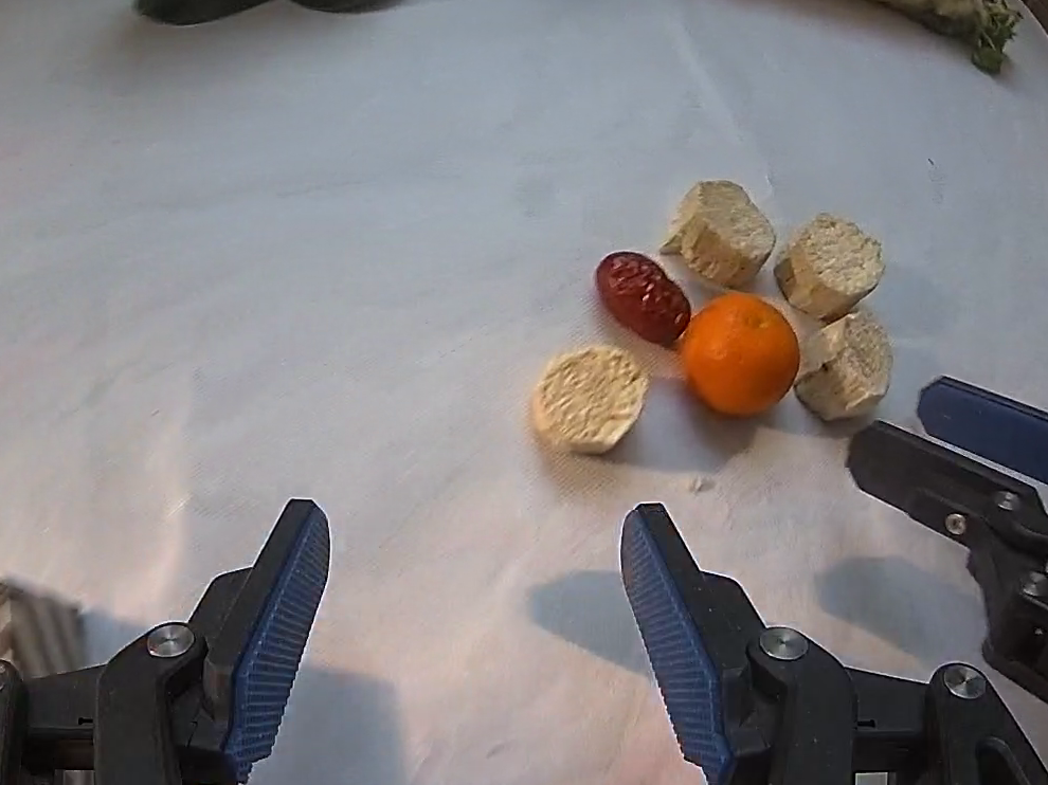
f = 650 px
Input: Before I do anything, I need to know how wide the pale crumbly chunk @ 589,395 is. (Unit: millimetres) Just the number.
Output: 27
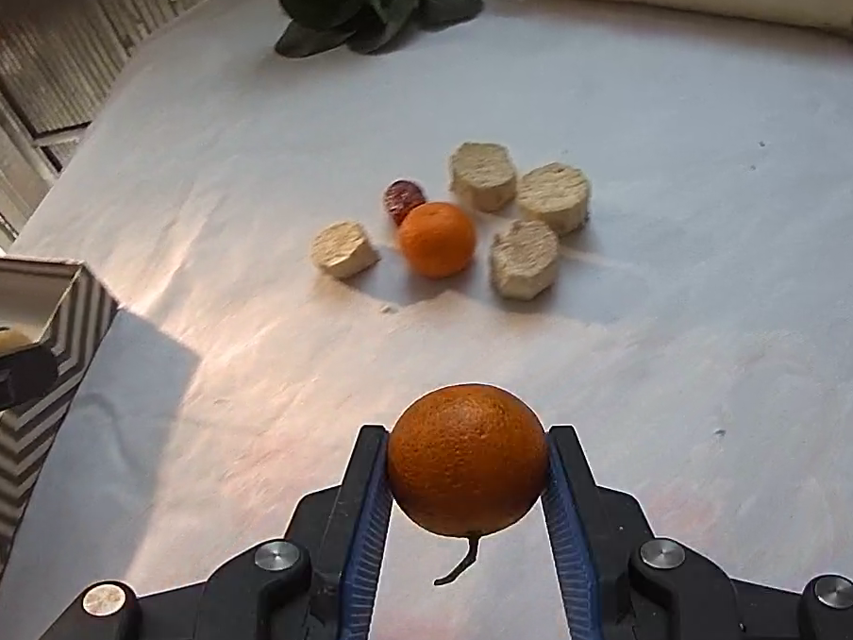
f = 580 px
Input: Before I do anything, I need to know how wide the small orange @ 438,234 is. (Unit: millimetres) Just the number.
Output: 32
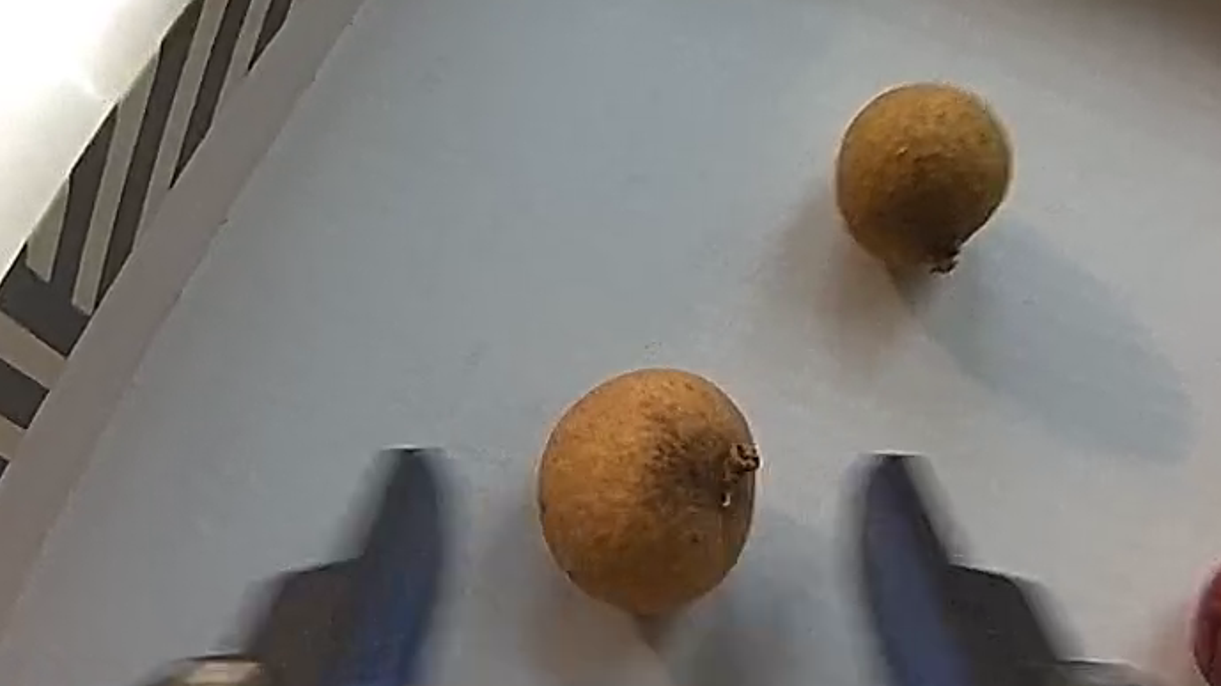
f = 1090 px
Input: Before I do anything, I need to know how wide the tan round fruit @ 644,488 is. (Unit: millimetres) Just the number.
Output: 25
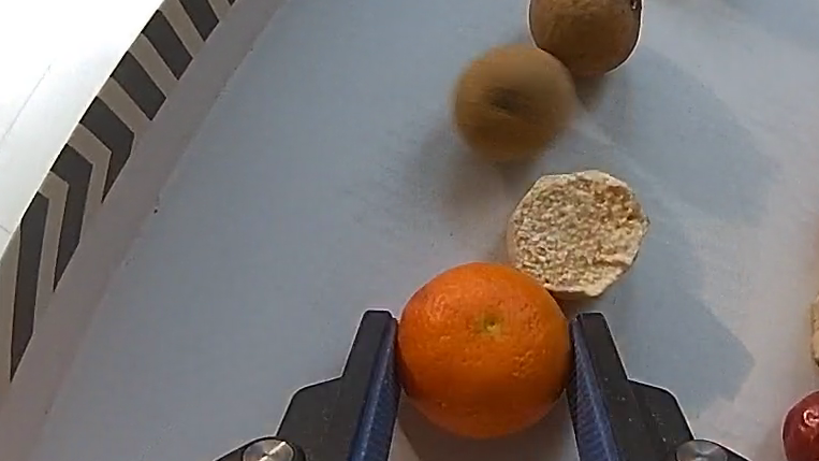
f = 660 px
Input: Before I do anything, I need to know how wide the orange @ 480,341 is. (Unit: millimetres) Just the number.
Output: 30
